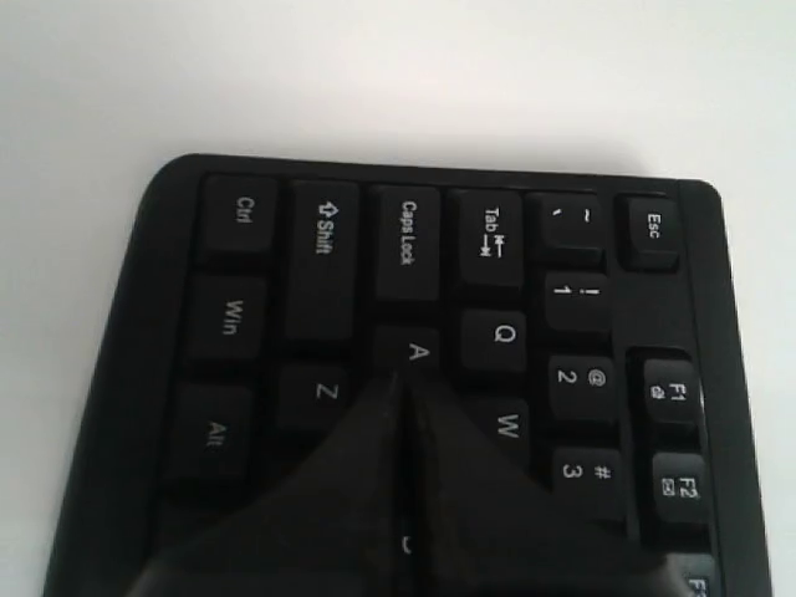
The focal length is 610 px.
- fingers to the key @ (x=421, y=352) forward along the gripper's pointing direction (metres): 0.015
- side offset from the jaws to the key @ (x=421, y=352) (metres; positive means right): +0.004
